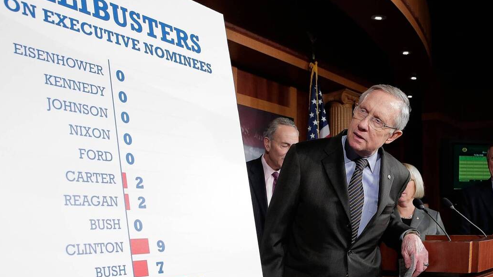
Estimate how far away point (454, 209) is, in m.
2.476
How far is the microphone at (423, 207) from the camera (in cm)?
240.4
